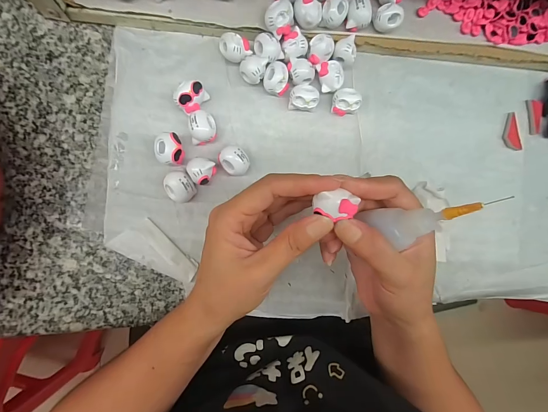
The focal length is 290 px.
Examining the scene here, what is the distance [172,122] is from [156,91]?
0.03m

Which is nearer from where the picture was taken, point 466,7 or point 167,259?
point 167,259

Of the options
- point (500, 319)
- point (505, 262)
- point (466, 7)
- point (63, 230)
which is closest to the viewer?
point (63, 230)

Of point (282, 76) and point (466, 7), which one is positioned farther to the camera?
point (466, 7)

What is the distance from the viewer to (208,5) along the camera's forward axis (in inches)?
9.24

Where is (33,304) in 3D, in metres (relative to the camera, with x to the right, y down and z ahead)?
(-0.186, 0.076, 0.224)

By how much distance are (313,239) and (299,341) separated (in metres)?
0.15

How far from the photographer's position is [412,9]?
0.27 m

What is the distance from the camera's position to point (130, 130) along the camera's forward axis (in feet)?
0.77

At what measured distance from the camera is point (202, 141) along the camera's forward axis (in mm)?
238

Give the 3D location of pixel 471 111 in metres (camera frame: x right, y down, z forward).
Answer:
(0.196, -0.093, 0.288)

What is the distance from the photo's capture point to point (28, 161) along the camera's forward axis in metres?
0.23

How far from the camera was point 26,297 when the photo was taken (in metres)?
0.22

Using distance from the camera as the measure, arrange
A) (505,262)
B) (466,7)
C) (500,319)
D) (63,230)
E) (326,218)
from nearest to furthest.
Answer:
(326,218)
(63,230)
(466,7)
(505,262)
(500,319)

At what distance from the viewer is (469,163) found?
11.45 inches

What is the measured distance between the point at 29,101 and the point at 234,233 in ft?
0.67

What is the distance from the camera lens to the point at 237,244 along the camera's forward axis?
0.17m

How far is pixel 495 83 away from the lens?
293mm

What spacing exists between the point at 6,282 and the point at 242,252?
195 millimetres

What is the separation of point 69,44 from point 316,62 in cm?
20.2

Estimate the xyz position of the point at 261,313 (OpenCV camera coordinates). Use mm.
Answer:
(-11, 93, 252)

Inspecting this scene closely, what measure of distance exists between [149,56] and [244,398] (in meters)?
0.28

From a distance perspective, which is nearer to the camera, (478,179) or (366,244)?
(366,244)
